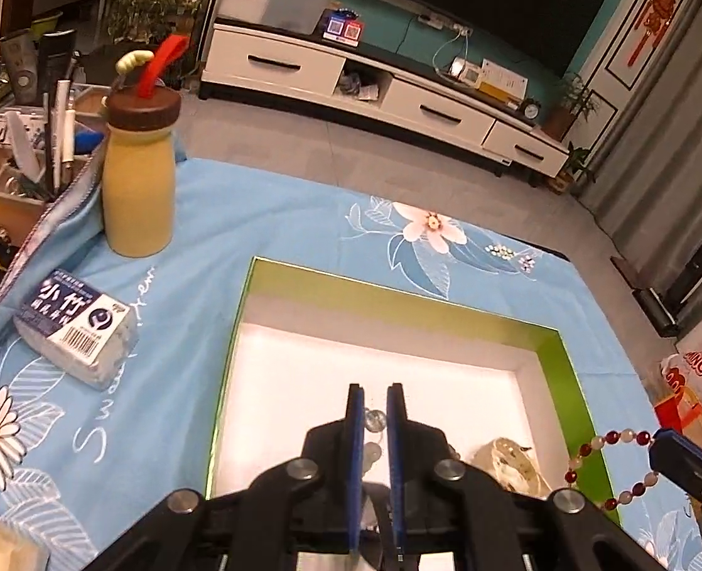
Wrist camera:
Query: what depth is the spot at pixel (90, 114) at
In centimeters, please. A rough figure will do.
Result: 29 cm.
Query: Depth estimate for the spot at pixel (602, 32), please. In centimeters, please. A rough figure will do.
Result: 161 cm.
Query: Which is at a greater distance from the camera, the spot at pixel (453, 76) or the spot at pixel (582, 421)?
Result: The spot at pixel (453, 76).
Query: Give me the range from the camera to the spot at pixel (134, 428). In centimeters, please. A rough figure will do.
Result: 21 cm.
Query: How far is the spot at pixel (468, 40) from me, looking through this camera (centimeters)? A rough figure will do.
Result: 172 cm.
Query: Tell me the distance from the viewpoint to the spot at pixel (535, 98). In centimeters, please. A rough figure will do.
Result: 197 cm.
